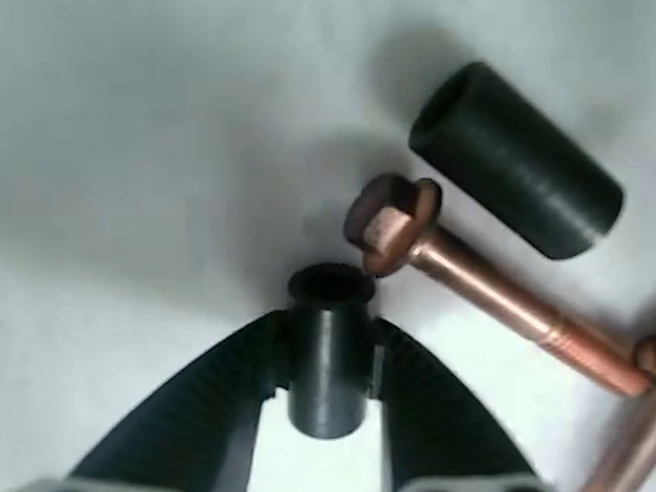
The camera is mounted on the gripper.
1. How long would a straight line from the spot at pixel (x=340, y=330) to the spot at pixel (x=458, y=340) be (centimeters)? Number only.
3.5
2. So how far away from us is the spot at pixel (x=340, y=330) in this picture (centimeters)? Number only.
11.2
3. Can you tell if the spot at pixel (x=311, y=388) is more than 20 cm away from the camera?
No
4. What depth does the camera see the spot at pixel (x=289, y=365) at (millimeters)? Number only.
124
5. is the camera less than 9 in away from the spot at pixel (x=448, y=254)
Yes
